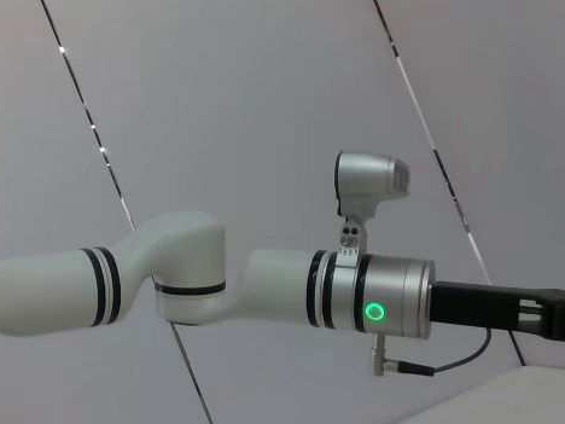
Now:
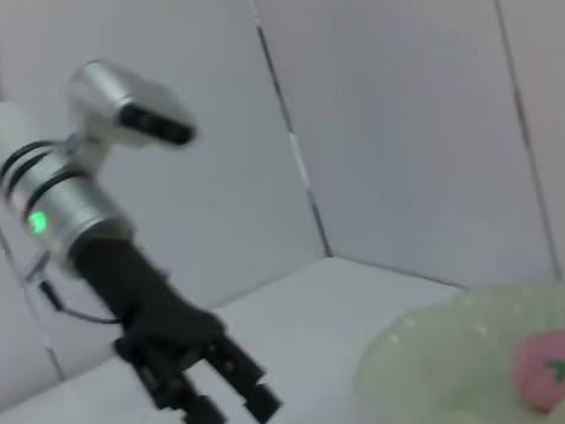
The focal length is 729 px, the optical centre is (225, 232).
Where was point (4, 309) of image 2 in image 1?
[183, 419]
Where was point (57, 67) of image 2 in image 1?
[231, 180]
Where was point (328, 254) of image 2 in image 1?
[523, 363]
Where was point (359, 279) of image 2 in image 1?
[563, 385]
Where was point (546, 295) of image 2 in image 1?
out of view
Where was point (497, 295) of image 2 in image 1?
out of view
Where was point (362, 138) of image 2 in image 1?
[551, 227]
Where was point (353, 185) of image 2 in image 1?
[545, 280]
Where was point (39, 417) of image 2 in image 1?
out of view
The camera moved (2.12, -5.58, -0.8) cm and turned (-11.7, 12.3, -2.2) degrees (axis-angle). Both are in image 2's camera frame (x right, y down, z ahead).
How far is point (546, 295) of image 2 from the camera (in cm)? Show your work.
In image 1: out of view, so can't triangulate
Depth ≈ 61.1 cm
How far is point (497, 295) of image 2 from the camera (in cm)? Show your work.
In image 1: out of view, so can't triangulate
Depth ≈ 63.3 cm
